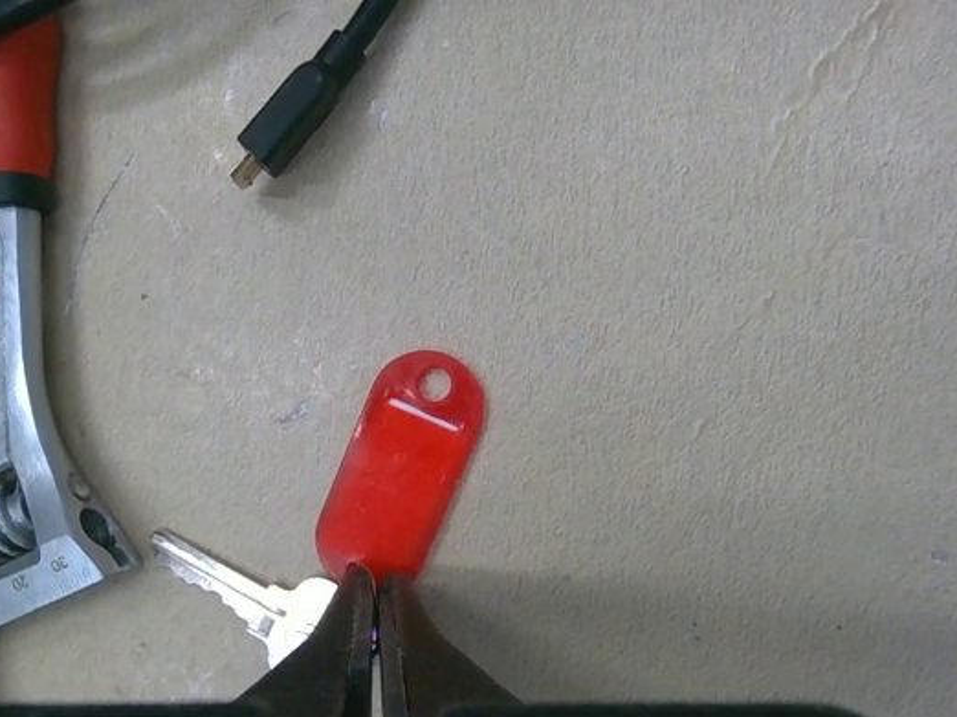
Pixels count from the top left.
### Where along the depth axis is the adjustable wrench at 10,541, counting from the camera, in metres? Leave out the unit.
0.160

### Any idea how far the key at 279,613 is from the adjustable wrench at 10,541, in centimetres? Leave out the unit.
5.6

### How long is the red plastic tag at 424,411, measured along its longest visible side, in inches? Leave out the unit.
1.7

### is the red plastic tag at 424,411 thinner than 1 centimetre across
no

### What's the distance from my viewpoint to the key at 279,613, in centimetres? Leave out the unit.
16.1

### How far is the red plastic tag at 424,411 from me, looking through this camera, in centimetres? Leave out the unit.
15.0

